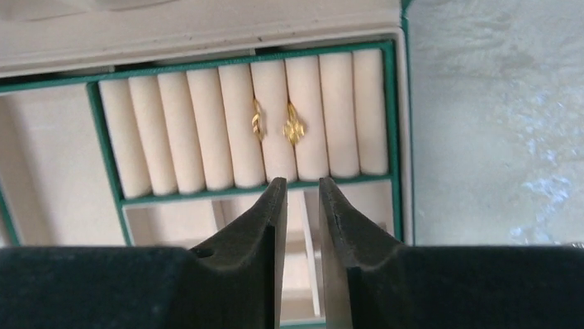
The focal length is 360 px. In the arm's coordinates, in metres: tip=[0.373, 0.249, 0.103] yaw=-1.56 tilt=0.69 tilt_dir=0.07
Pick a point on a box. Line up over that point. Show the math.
Box: pixel (45, 72)
Going straight down, the gripper lands at: (306, 164)
Error right in the picture ≈ -0.128 m
Error up in the picture ≈ 0.046 m
Picture right, in the arm's axes = (cos(yaw), sin(yaw)) = (cos(-1.56), sin(-1.56)) = (0.011, -1.000)
Picture up, in the arm's axes = (-sin(yaw), cos(yaw)) = (1.000, 0.011)
Move = error right × picture right + error up × picture up = -0.128 × (0.011, -1.000) + 0.046 × (1.000, 0.011) = (0.045, 0.129) m
New position = tip + move = (0.373, 0.249) + (0.045, 0.129) = (0.418, 0.378) m
Length of the move = √(0.045² + 0.129²) = 0.137 m
Lined up already (within 0.02 m)? 0.137 ≥ 0.02, so no
